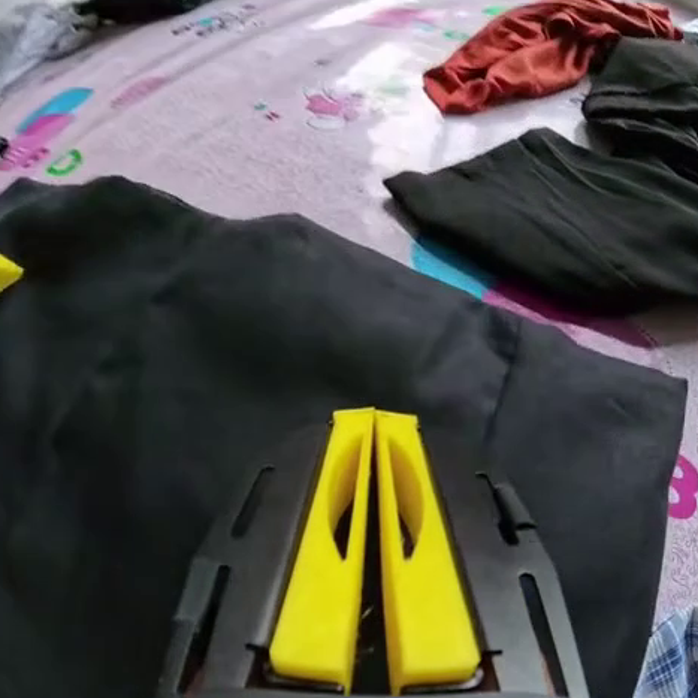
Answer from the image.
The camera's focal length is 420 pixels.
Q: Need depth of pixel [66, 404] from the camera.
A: 21.4 centimeters from the camera.
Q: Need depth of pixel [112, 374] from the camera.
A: 22.4 centimeters from the camera.
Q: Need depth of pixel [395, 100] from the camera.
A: 43.4 centimeters from the camera.
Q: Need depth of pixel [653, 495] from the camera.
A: 16.5 centimeters from the camera.
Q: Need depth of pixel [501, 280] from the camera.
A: 28.5 centimeters from the camera.
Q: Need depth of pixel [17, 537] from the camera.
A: 17.2 centimeters from the camera.
